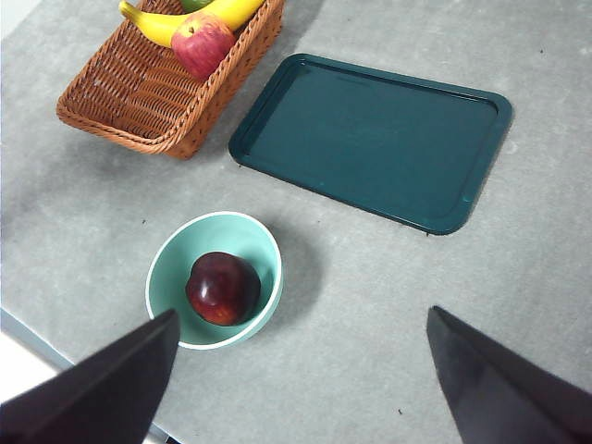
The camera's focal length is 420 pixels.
The plum less wide than 30 mm? Write 1 for yes and 0 for no. Answer: 0
Which is further into the scene, the plum or the dark teal tray? Answer: The dark teal tray
How much does the dark teal tray measure along its longest side? In millimetres, please. Answer: 268 mm
